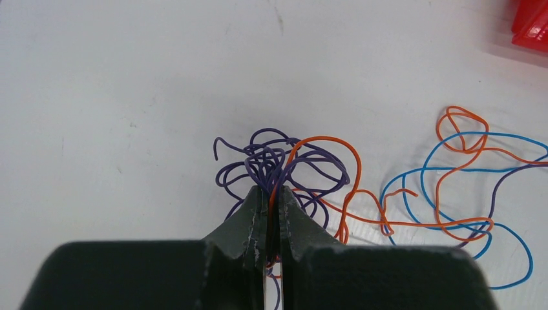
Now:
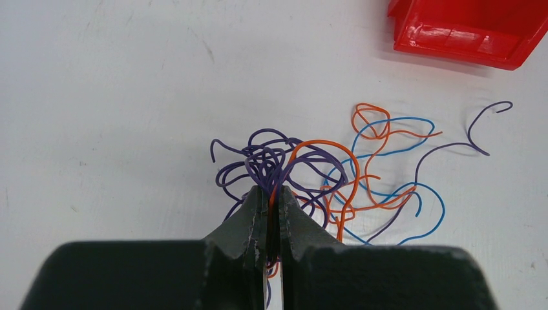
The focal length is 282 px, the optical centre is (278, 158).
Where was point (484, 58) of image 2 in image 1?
out of view
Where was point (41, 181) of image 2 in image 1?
[94, 136]
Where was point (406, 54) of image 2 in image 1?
[525, 50]
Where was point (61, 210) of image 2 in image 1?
[109, 169]
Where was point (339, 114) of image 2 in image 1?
[420, 115]
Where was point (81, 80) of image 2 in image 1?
[143, 37]
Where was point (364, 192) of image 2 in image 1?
[432, 211]
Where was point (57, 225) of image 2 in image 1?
[104, 183]
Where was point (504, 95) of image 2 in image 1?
out of view
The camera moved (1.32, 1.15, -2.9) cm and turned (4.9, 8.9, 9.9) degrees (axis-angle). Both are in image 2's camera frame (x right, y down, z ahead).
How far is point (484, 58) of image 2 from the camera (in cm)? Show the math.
In image 1: out of view, so can't triangulate
Depth: about 25.7 cm
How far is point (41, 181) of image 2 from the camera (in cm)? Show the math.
In image 1: (94, 136)
Lens distortion: small
With the camera's turn undone = (94, 136) rotated by (-4.9, -8.9, -9.9) degrees = (25, 199)
Shift in y = 199 - 181 = 18 px
Pixels from centre = 199 - 158 = 41 px
Depth = (focal length * move down - pixels from centre * move ahead) / shift = (282 * 1.15 - 41 * (-2.9)) / 18 = (324.3 - (-118.9)) / 18 = 443.2 / 18 = 24.6 cm
